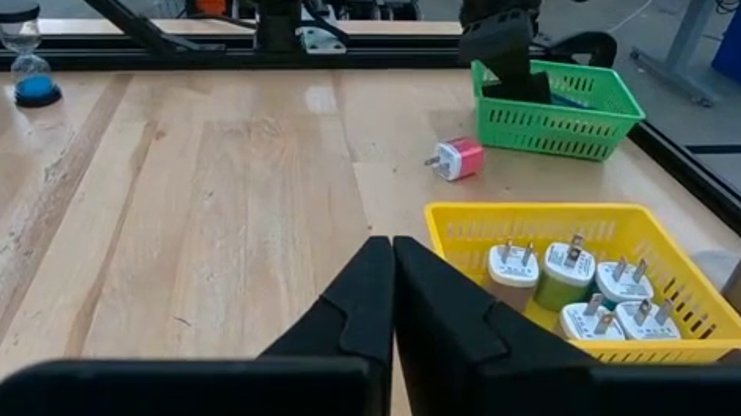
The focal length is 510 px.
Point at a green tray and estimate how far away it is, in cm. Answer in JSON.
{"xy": [554, 129], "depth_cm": 48.5}
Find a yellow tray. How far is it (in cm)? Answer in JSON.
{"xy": [622, 231], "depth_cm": 34.2}
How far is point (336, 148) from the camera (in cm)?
49.0
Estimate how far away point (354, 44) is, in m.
0.674
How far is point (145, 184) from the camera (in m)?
0.428
